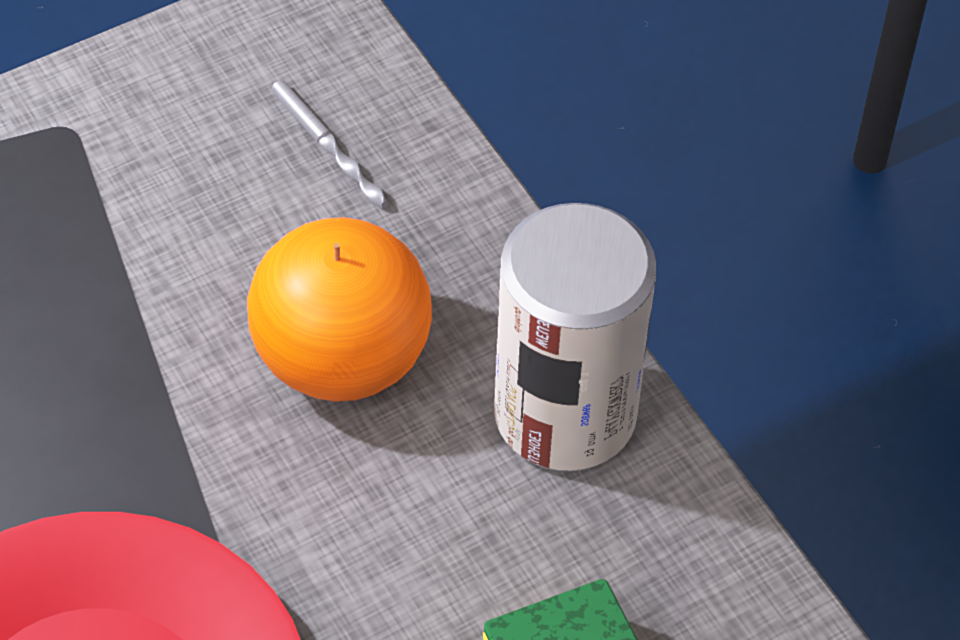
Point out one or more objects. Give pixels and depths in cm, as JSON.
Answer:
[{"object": "can", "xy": [572, 335], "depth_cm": 103.5}]

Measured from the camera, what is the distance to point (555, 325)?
1.031 metres

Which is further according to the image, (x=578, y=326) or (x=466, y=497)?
(x=466, y=497)

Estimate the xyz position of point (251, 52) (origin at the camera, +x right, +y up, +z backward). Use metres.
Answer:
(-0.117, 0.137, -1.269)

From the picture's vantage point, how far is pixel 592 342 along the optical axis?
1039 millimetres

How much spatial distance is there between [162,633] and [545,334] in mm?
212

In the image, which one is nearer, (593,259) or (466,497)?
(593,259)

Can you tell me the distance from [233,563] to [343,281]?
13.3cm

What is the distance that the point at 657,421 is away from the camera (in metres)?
1.145

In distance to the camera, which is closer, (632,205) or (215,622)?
(215,622)

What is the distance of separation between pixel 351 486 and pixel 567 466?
9.8 cm

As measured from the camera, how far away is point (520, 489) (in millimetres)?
1122

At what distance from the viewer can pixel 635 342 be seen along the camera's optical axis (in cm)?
106.0

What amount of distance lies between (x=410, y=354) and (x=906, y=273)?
917 mm

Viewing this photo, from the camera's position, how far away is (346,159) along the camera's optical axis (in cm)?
122.2

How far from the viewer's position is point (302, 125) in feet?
4.059

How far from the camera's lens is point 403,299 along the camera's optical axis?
1.102m

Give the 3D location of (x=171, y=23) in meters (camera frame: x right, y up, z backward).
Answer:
(-0.160, 0.153, -1.279)
